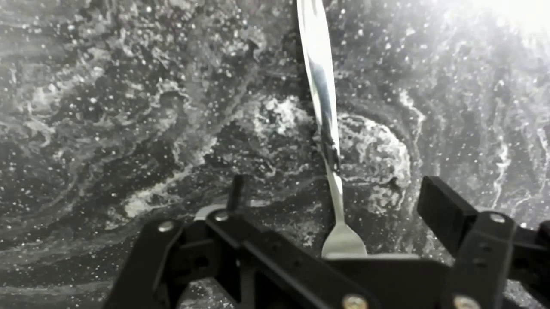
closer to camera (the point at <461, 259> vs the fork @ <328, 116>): The point at <461, 259>.
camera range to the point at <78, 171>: 17cm.
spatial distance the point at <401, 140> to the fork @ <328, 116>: 4cm.
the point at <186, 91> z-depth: 16cm.
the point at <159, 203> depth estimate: 18cm.
